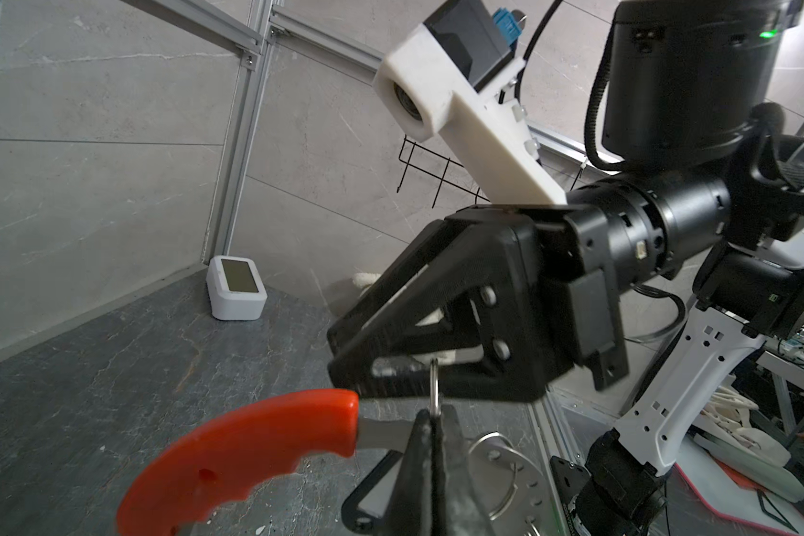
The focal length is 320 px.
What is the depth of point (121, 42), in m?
0.393
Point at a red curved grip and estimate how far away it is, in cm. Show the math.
Pixel: (251, 445)
Opposite edges: (116, 521), (358, 398)
Size in pixels = √((358 − 116)² + (521 − 398)²) = 271 px
True size ≈ 8.6 cm
Depth = focal length × true size / size in pixels = 320 × 8.6 / 271 = 10.2 cm
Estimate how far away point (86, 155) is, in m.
0.403
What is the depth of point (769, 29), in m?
0.108
